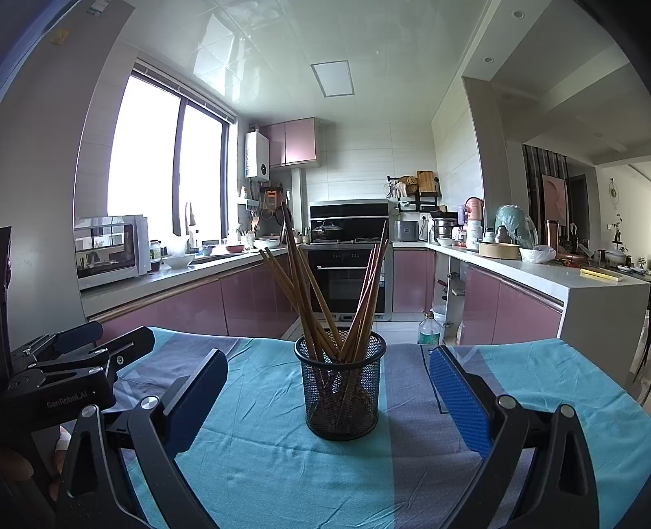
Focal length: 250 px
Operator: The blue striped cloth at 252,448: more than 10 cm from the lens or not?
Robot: Yes
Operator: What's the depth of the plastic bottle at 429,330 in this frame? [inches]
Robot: 65.6 in
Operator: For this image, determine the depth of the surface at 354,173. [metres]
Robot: 2.741 m
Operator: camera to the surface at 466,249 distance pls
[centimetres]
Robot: 150.6 cm
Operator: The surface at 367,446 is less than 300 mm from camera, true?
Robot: Yes
